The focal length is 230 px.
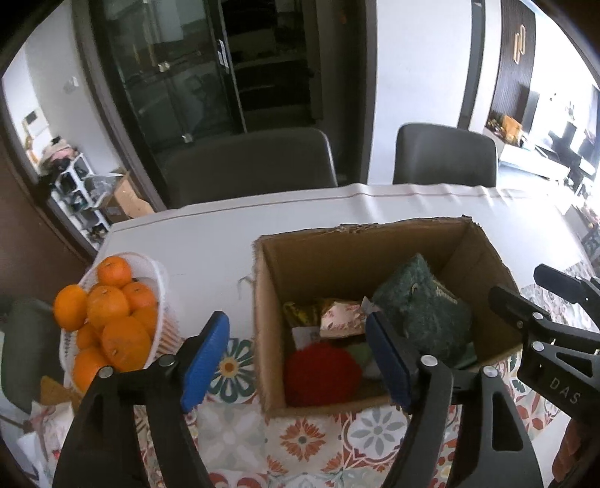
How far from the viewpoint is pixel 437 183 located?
486 millimetres

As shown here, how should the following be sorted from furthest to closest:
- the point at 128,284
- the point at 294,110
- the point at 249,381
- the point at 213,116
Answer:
the point at 294,110
the point at 213,116
the point at 128,284
the point at 249,381

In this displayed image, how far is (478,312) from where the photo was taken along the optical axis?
0.20m

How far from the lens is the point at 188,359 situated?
74 millimetres

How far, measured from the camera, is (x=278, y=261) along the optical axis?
0.22m

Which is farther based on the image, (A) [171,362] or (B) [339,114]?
(B) [339,114]

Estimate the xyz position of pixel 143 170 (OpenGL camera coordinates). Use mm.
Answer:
(-1059, 583, -1255)

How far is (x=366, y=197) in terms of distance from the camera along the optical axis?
0.44 meters

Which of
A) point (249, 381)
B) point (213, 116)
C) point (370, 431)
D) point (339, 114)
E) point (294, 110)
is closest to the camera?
point (370, 431)

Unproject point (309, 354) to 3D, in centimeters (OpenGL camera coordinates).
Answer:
(1.2, -9.7, -21.3)

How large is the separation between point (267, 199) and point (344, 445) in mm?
444

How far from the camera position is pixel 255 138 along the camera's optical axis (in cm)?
41.5

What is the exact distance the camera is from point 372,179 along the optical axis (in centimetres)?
140.6

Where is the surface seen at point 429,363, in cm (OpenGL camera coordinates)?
(4.8, -3.9, -6.7)

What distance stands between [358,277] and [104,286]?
13.30 inches

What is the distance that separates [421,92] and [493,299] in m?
1.34

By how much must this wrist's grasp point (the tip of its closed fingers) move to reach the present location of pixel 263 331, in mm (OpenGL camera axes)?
(-24, -19, -25)

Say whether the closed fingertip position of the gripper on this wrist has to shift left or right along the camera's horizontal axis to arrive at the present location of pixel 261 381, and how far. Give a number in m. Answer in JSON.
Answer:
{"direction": "left", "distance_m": 0.022}

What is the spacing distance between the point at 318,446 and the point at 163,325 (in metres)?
0.25

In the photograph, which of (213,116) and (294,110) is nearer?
(213,116)

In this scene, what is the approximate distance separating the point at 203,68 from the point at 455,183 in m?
1.26

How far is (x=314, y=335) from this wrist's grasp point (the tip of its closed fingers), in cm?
12.8

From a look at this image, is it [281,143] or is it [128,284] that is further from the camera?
[281,143]

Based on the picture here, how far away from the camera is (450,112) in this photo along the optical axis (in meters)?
0.97

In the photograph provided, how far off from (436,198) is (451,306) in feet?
1.11

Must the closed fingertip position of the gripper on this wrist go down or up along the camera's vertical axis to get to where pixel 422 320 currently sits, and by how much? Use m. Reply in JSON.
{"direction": "down", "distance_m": 0.023}

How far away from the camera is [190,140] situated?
1.20m
